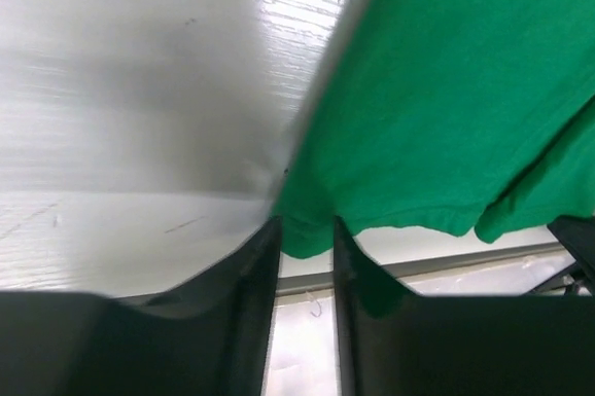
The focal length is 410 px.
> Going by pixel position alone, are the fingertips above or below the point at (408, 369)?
Above
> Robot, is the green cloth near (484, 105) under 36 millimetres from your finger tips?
No
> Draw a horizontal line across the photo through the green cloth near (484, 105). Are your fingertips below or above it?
Below
